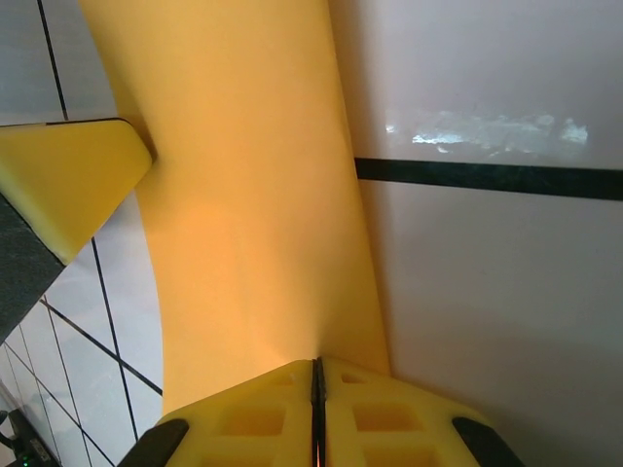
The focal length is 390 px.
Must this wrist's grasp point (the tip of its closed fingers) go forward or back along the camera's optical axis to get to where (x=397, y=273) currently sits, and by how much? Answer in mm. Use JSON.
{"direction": "back", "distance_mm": 19}

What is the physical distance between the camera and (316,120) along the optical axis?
0.07 m

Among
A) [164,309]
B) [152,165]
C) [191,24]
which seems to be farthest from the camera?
[164,309]

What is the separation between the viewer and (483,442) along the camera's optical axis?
0.182 feet

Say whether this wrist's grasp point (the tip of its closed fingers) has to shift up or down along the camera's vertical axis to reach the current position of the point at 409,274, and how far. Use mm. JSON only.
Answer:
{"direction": "up", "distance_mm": 27}

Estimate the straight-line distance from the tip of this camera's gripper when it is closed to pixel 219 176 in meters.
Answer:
0.06

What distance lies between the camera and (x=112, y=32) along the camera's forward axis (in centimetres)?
11.1

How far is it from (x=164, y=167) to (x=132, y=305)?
0.242 ft

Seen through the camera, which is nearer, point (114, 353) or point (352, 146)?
point (352, 146)

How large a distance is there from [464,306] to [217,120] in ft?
0.22

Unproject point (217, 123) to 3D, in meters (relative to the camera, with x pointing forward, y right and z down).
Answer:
(0.090, -0.022, -0.027)

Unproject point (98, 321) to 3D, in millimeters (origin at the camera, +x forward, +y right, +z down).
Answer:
(191, -106, 42)

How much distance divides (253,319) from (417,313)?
0.05 m

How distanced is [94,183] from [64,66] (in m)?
0.07

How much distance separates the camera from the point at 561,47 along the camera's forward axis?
0.05 metres

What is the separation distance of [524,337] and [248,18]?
7.7 cm

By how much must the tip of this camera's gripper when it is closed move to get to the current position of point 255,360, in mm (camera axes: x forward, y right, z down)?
(16, -18, 0)

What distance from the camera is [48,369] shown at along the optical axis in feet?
0.97

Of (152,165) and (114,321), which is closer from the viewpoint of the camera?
(152,165)

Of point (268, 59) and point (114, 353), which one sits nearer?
point (268, 59)

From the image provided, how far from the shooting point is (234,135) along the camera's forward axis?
88 mm

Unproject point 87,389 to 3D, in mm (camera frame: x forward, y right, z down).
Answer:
(239, -141, 96)

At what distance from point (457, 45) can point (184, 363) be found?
0.13m

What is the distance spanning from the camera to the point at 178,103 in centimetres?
9.8

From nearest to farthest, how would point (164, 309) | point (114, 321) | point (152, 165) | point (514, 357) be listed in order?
point (514, 357)
point (152, 165)
point (164, 309)
point (114, 321)

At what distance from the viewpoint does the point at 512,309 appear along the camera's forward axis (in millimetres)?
62

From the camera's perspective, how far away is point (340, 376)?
7.9 centimetres
